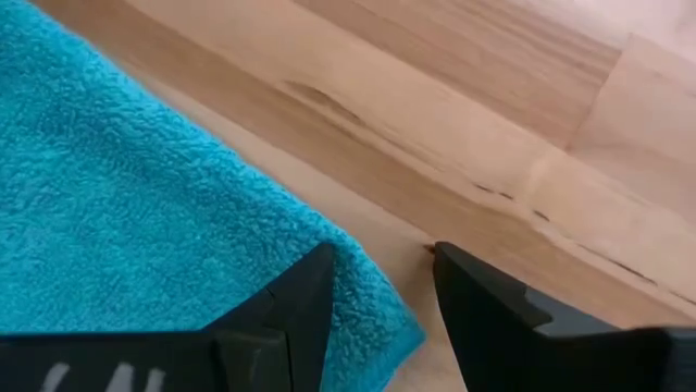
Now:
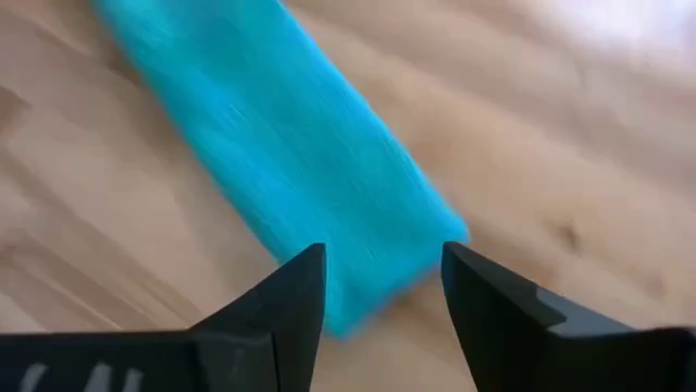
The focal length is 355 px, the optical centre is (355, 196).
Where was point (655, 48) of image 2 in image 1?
[553, 190]
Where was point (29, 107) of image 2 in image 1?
out of view
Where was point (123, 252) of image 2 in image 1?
out of view
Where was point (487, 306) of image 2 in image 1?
on the gripper
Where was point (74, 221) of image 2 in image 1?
out of view
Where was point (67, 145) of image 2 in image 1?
out of view
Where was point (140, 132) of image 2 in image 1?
out of view
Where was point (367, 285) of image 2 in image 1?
out of view
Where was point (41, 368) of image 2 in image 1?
on the gripper
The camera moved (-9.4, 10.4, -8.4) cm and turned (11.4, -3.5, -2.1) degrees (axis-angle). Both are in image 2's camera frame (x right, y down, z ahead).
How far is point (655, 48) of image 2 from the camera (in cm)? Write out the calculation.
Same point in image 1: (553, 190)
Lens distortion: small
Corrected for the turn = (553, 190) rotated by (-11.4, 3.5, 2.1) degrees = (585, 271)
Shift in y = 271 - 48 = 223 px
Pixels from centre = 271 - 196 = 75 px
Depth = (focal length * move down - pixels from centre * move ahead) / shift = (355 * 10.4 - 75 * (-8.4)) / 223 = (3692 - (-630)) / 223 = 4322 / 223 = 19.4 cm
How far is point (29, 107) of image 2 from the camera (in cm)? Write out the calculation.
Same point in image 1: out of view, so can't triangulate
Depth by eye ~ 21.3 cm
